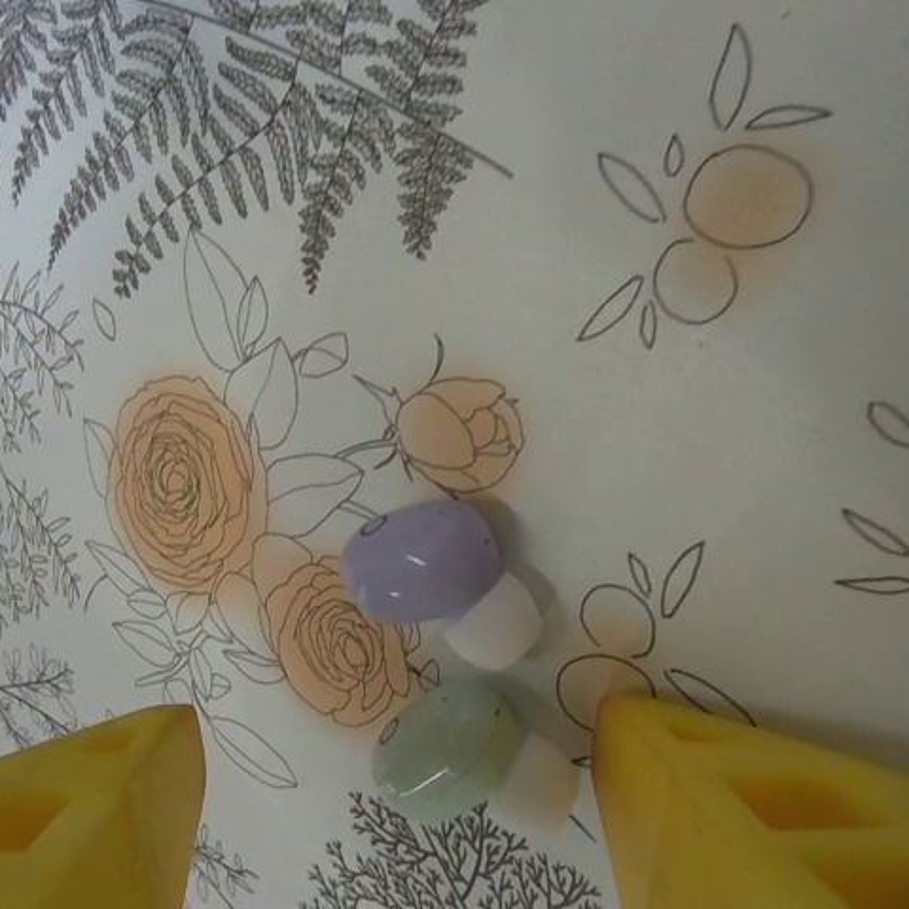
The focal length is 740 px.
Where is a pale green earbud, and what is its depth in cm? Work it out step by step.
Pixel: (445, 748)
Edge pixels: (375, 750), (565, 756)
Size in the image = sqrt((565 - 375)^2 + (756 - 750)^2) = 190 px
Physical size: about 2.6 cm
Depth = focal length * physical size / size in the image = 740 * 2.6 / 190 = 10.1 cm
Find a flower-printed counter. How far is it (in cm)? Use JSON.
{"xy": [764, 436], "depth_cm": 8.1}
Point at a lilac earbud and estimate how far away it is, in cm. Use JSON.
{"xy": [421, 561], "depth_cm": 9.2}
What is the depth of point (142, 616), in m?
0.143
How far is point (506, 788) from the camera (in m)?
0.102
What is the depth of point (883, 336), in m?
0.075
